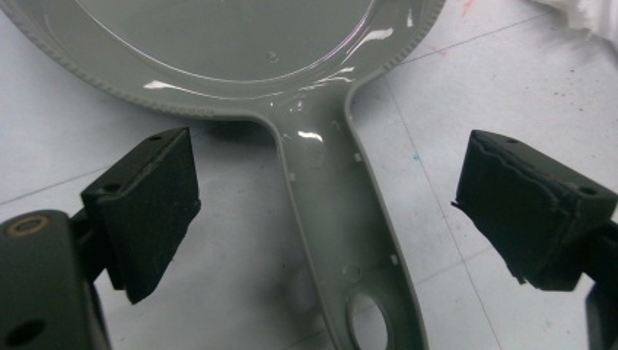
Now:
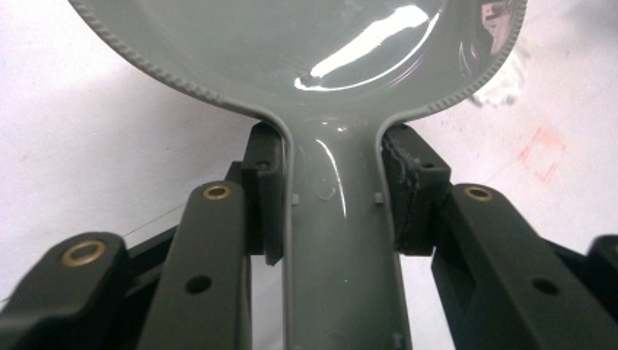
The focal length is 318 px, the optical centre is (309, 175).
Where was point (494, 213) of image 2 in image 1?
on the gripper
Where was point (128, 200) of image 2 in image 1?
[73, 131]
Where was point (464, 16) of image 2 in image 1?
out of view
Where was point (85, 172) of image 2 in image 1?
[13, 80]
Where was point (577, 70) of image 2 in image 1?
out of view
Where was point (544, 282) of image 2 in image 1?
on the gripper
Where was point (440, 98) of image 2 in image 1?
moved
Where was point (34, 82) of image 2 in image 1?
out of view
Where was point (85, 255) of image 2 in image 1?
on the gripper
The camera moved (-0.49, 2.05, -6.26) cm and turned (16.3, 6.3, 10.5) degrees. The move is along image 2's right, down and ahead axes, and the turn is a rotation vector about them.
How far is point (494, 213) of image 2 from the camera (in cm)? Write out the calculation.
In image 1: it moves with the camera, so can't triangulate
Depth by eye ≈ 7.1 cm
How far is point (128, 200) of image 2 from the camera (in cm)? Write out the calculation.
In image 1: (73, 131)
Lens distortion: small
Corrected for the turn = (73, 131) rotated by (-16.3, -6.3, -10.5) degrees = (12, 275)
Shift in x = 12 - 128 = -116 px
Pixels from centre = 12 - 309 = -297 px
Depth = (focal length · move right - pixels from centre · move ahead) / shift = (318 · (-0.49) - (-297) · (-6.26)) / (-116) = (-155.82 - 1859.22) / (-116) = -2015.04 / (-116) = 17.4 cm
